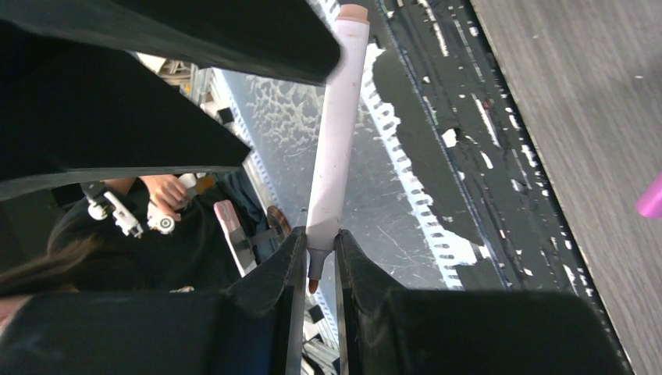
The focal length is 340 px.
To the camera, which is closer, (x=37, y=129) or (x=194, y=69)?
(x=37, y=129)

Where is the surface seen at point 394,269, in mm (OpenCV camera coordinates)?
(78, 90, 391)

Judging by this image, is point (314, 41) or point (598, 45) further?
point (598, 45)

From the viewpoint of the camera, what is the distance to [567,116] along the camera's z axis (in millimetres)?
188

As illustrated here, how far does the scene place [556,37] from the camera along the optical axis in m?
0.178

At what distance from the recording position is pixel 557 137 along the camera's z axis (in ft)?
0.646

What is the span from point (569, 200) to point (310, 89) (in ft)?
0.920

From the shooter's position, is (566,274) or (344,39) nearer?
(344,39)

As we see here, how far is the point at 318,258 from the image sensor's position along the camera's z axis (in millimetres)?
130

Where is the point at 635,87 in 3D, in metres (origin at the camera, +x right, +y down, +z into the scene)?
(0.148, -0.050, 0.160)

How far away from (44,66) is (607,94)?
0.246 meters

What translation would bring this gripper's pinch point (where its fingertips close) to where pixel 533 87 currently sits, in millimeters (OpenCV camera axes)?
(125, -80, 48)

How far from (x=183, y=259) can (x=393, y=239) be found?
67.9cm

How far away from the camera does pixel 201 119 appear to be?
14.1 centimetres

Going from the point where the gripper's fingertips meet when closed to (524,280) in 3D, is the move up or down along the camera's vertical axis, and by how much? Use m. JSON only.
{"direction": "down", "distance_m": 0.049}

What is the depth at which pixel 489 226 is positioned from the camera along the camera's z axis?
259 mm

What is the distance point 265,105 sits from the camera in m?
0.510

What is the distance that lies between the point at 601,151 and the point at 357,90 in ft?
0.492

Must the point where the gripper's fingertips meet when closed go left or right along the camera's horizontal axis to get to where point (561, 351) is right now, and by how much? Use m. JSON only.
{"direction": "right", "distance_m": 0.024}

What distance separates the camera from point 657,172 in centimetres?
16.6

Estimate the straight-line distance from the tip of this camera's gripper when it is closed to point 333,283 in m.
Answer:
0.434

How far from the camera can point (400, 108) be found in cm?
28.7

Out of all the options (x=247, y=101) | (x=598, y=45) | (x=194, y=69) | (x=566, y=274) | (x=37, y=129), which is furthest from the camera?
(x=194, y=69)

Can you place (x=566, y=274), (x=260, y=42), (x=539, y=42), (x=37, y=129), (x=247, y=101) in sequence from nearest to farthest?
(x=260, y=42) → (x=37, y=129) → (x=539, y=42) → (x=566, y=274) → (x=247, y=101)

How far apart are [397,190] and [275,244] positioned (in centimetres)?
40.5

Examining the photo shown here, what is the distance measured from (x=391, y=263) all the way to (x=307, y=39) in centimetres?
34.3

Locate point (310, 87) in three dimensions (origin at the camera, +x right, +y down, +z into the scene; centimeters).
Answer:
(-1.9, -12.0, 39.1)
